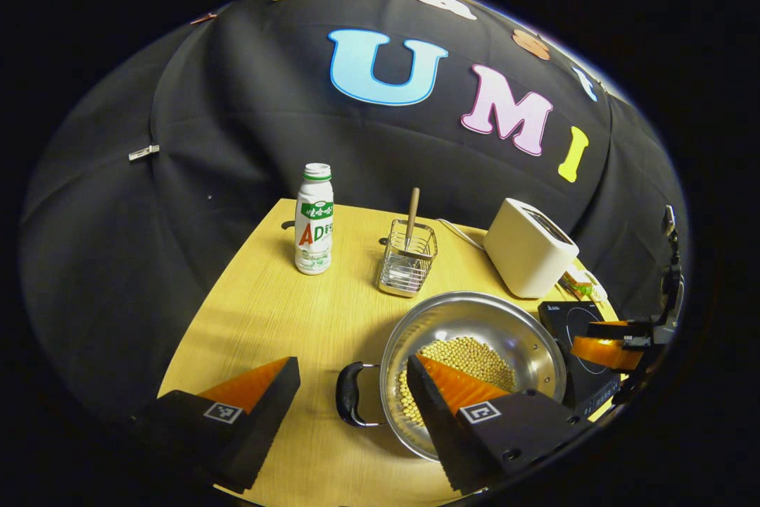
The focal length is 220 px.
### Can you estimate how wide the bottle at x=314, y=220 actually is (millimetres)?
Around 54 millimetres across.

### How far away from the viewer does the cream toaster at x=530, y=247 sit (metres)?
I'd estimate 0.36 metres.

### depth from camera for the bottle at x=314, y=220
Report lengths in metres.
Depth: 0.31 metres.

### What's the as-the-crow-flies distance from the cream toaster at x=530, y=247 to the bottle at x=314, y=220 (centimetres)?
Approximately 42 centimetres.

